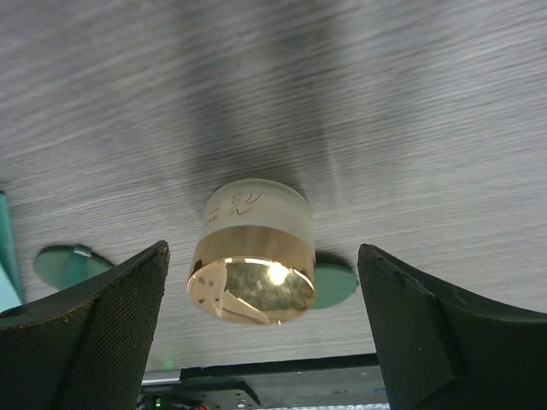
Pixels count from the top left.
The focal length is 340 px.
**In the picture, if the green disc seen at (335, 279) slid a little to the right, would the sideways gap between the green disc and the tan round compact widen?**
yes

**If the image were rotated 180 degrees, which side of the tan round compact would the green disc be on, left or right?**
left

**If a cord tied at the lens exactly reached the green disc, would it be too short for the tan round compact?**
no

